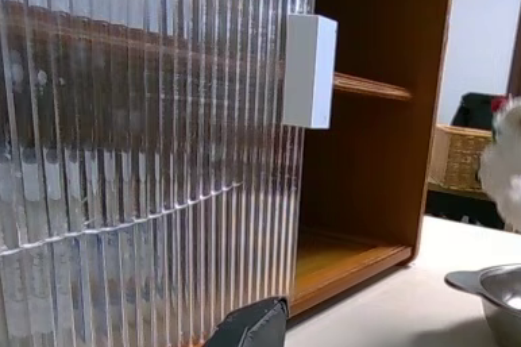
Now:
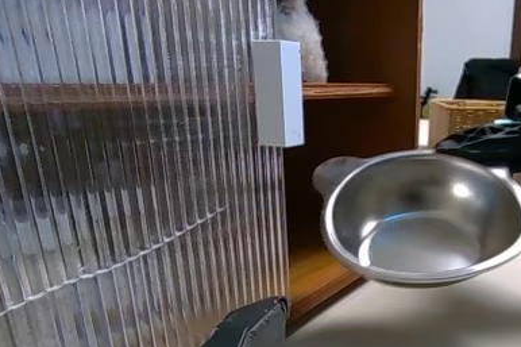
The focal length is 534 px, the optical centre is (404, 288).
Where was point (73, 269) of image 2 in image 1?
[77, 222]
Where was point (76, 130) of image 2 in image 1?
[100, 68]
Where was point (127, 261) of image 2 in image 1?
[135, 222]
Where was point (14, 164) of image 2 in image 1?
[28, 94]
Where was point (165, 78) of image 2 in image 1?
[199, 35]
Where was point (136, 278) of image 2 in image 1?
[143, 243]
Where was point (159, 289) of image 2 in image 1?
[165, 260]
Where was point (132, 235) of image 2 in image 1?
[145, 196]
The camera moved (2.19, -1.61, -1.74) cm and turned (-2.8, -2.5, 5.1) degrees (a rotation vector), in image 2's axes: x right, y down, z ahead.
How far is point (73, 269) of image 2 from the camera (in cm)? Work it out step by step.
Same point in image 1: (77, 222)
Lens distortion: too large to triangulate
Depth ≈ 22.1 cm
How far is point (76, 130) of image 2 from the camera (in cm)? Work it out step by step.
Same point in image 1: (100, 68)
Lens distortion: too large to triangulate
Depth ≈ 21.5 cm
